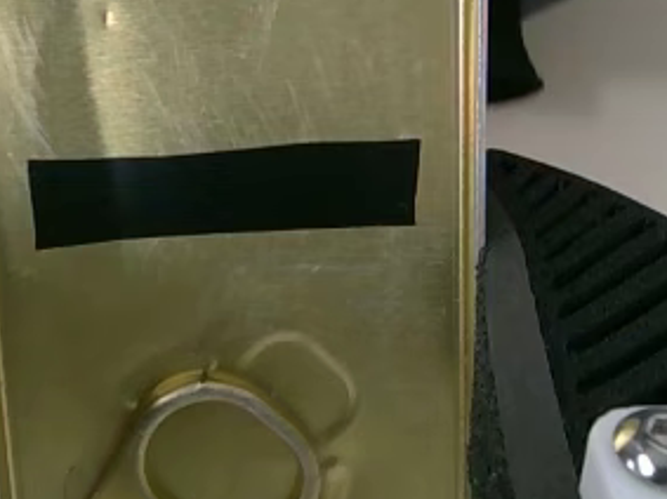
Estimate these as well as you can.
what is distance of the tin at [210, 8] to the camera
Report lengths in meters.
Approx. 0.097 meters.
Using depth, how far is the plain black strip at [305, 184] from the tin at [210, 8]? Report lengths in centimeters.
Approx. 2.1 centimeters.
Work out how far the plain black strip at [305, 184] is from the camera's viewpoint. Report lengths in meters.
Approx. 0.099 meters.
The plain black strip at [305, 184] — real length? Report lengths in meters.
Approx. 0.041 meters.
